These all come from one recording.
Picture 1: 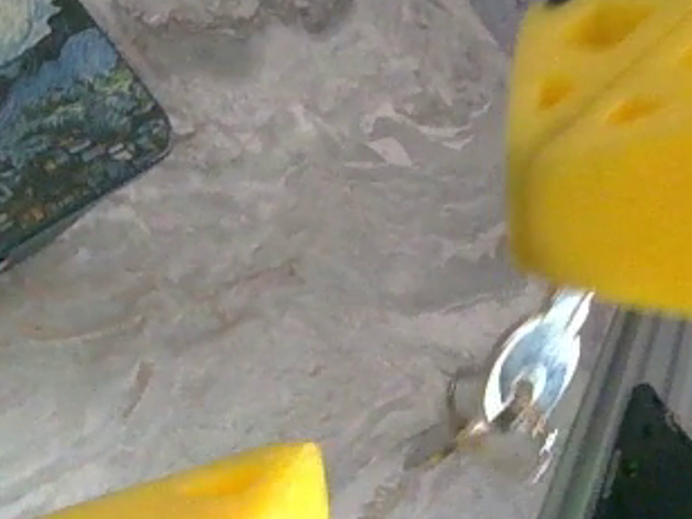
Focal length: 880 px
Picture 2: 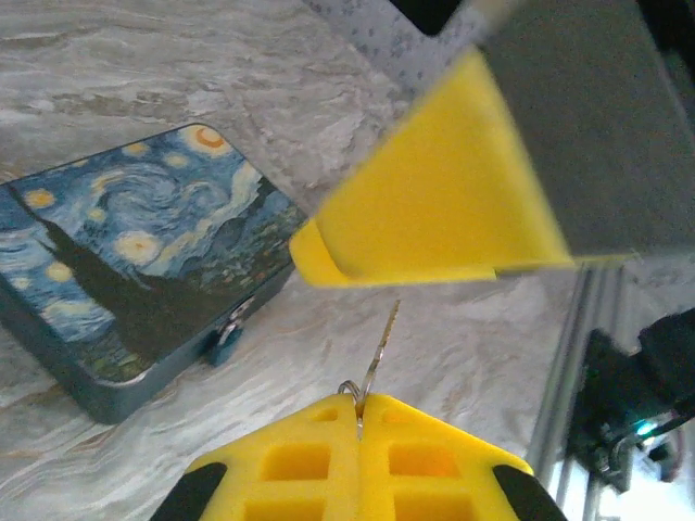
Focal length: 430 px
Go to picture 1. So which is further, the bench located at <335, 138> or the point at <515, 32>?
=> the point at <515, 32>
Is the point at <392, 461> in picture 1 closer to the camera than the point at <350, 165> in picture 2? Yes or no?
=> yes
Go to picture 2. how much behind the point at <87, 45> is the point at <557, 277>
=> approximately 177 millimetres
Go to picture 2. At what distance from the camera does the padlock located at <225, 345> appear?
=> approximately 282 millimetres
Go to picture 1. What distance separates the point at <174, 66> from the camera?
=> approximately 439 millimetres
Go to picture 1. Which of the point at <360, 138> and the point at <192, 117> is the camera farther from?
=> the point at <360, 138>
